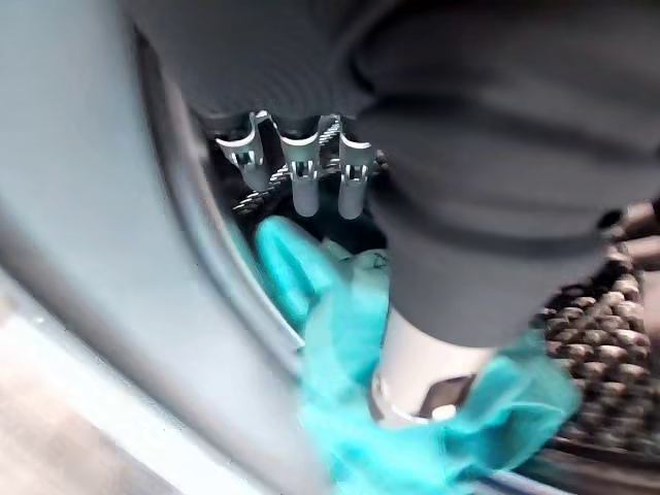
Question: What's the z-distance of point (168, 48) from the camera?
(A) 19 mm
(B) 35 mm
(C) 120 mm
(D) 65 mm
Answer: (D) 65 mm

Question: What's the z-distance of point (363, 77) from the camera?
(A) 59 mm
(B) 95 mm
(C) 153 mm
Answer: (A) 59 mm

Question: What's the z-distance of point (461, 322) from the camera?
(A) 119 mm
(B) 83 mm
Answer: (B) 83 mm

Question: What's the z-distance of point (130, 92) from the camera?
(A) 106 mm
(B) 226 mm
(C) 154 mm
Answer: (C) 154 mm

Question: What's the z-distance of point (61, 40) from the camera?
(A) 133 mm
(B) 72 mm
Answer: (A) 133 mm

Question: What's the z-distance of point (374, 195) from the camera?
(A) 49 mm
(B) 115 mm
(C) 75 mm
(D) 176 mm
Answer: (C) 75 mm

Question: Compute the depth of point (196, 190) in camera coordinates.
(A) 169 mm
(B) 314 mm
Answer: (A) 169 mm

Question: Let me check the distance from point (196, 190) to point (461, 322).
(A) 102 mm
(B) 146 mm
(C) 210 mm
Answer: (B) 146 mm

